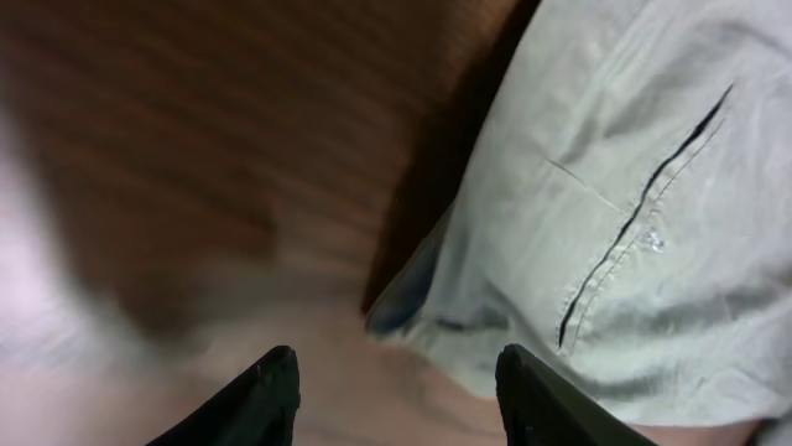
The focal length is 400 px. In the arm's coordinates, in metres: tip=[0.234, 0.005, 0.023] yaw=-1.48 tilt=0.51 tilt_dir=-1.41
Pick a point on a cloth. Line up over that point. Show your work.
Cloth: pixel (614, 262)
Spot straight below the gripper: (337, 289)
Gap right in the image ≈ 0.137 m
Gap up in the image ≈ -0.026 m (measured parallel to the ground, though from here the point appears above the landing spot)
Image right, in the arm's axes = (cos(yaw), sin(yaw)) = (cos(-1.48), sin(-1.48)) = (0.091, -0.996)
Image up, in the arm's axes = (-sin(yaw), cos(yaw)) = (0.996, 0.091)
Move = gap right * image right + gap up * image up = 0.137 * (0.091, -0.996) + (-0.026) * (0.996, 0.091) = (-0.013, -0.139) m
Target = tip + move = (0.234, 0.005) + (-0.013, -0.139) = (0.221, -0.134) m
Distance to move = sqrt((-0.013)^2 + (-0.139)^2) = 0.140 m
Lined up before moving (within 0.02 m)? 0.140 >= 0.02, so no
